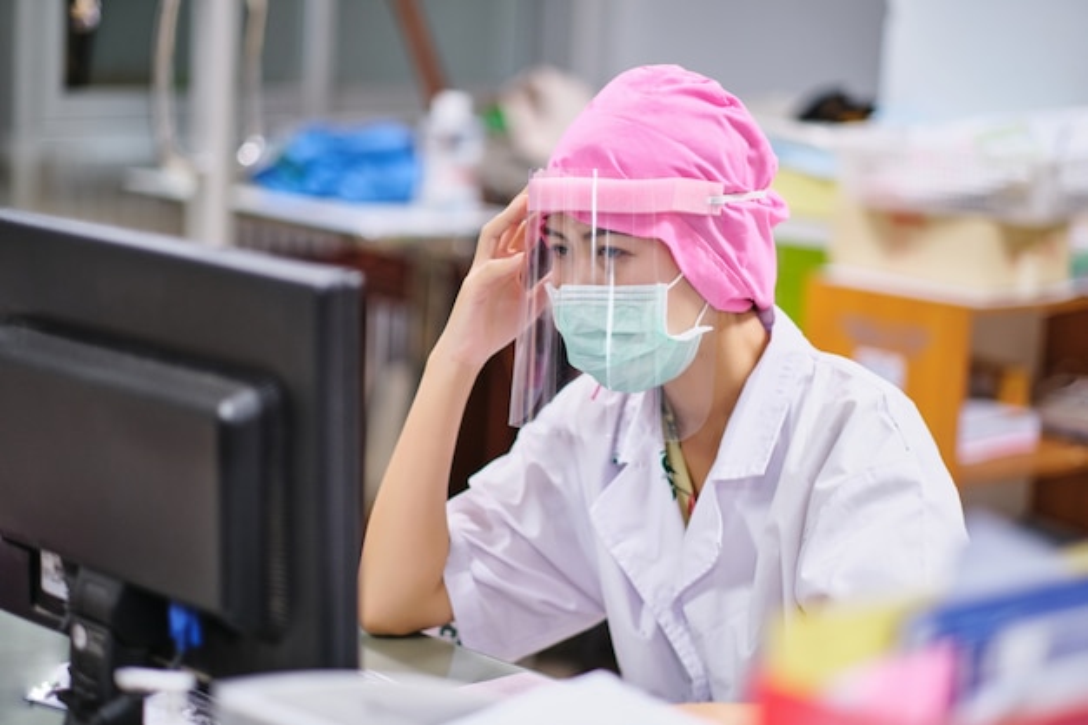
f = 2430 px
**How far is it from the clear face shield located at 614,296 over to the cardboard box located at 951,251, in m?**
Around 1.230 metres.

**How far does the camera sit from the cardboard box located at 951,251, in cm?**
That's 302.5 centimetres.

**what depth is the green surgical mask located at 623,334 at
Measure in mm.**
About 1890 millimetres from the camera.

